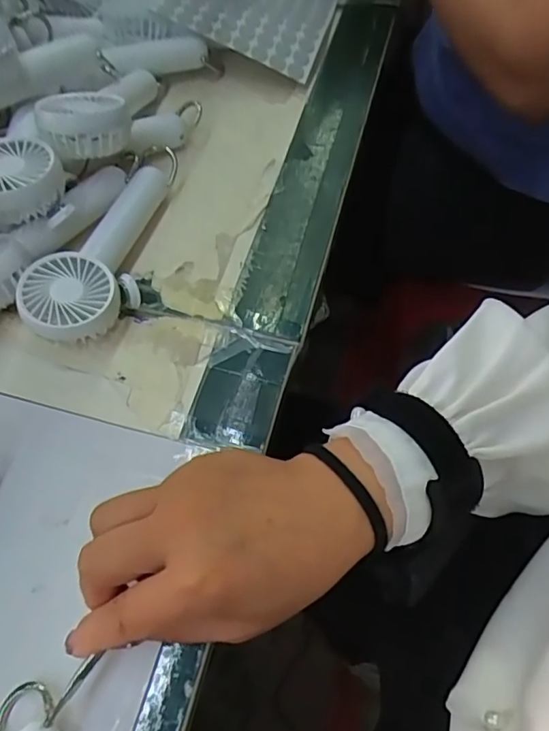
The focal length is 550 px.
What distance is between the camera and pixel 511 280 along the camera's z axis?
25.69 inches

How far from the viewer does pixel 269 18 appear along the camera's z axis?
1.483ft

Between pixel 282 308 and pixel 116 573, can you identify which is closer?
pixel 116 573

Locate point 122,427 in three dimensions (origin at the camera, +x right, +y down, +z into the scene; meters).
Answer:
(-0.089, 0.036, 0.321)

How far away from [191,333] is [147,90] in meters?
0.236

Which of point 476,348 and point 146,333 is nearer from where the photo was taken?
point 476,348

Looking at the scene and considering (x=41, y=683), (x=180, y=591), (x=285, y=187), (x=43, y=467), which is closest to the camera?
(x=180, y=591)

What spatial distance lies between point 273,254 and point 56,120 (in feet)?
0.520

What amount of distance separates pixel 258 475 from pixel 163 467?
3.24 inches

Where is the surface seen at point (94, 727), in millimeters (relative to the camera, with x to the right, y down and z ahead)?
(-82, 166, 250)

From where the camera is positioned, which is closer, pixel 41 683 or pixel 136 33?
pixel 41 683

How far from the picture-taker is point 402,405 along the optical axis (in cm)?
28.2

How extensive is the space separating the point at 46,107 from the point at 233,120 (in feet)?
0.525

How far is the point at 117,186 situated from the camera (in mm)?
386

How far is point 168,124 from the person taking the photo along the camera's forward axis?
1.344 ft

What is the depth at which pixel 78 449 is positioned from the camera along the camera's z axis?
31.6 cm

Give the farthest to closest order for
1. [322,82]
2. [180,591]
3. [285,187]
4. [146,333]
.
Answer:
[322,82] > [285,187] > [146,333] > [180,591]

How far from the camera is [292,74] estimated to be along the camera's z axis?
0.445m

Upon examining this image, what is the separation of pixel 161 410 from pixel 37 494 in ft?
0.267

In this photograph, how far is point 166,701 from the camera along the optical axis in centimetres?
25.8

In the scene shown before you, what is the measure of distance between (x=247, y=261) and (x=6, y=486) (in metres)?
0.204

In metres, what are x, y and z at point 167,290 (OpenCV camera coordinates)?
(-0.071, -0.050, 0.364)

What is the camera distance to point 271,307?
35.6 cm
